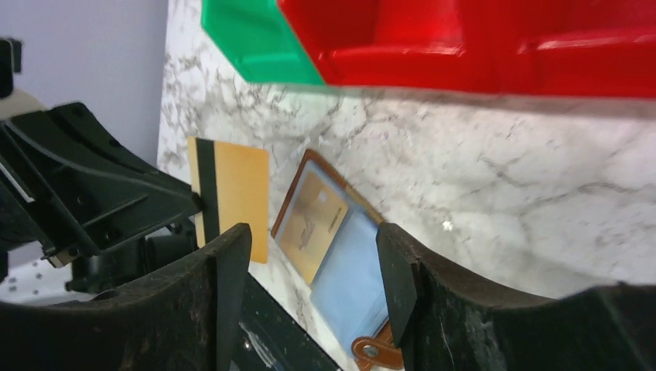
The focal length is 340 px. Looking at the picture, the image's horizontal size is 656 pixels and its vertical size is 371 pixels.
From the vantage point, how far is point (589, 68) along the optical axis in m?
0.118

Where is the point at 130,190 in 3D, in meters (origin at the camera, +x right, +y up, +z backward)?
(-0.132, -0.002, -0.219)

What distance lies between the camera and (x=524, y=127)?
0.170 meters

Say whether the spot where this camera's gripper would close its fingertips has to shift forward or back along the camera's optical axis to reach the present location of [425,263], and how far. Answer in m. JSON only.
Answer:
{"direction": "back", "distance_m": 0.055}

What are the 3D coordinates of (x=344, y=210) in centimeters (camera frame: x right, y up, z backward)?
(1.1, -1.7, -25.6)

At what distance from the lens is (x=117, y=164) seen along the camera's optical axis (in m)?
0.225

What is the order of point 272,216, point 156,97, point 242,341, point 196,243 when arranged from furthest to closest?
point 156,97, point 196,243, point 242,341, point 272,216

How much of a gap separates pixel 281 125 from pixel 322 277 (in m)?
0.154

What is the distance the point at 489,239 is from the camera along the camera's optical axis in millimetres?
186

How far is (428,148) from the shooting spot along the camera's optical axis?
0.213m

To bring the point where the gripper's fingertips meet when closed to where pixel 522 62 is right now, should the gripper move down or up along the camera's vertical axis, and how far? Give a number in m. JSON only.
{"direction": "up", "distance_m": 0.068}

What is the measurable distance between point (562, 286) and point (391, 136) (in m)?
0.131

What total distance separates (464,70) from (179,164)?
1.703 feet

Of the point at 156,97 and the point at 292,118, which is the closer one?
the point at 292,118

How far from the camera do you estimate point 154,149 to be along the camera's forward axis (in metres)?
0.693

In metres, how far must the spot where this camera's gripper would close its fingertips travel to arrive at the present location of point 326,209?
0.121

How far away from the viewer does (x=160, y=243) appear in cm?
46.7

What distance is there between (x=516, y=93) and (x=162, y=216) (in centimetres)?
21.8

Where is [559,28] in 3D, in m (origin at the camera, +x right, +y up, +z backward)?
(0.105, 0.073, -0.152)

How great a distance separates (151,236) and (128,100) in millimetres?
317

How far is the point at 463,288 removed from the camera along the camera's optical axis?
0.244 ft

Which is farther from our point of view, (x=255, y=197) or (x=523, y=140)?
(x=255, y=197)

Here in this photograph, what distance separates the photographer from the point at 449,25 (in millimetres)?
199

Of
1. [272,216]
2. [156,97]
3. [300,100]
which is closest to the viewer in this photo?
[300,100]

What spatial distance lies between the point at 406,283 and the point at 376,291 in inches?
5.44

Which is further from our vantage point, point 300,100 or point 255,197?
point 300,100

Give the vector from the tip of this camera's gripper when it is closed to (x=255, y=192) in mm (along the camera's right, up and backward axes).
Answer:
(-40, 15, -59)
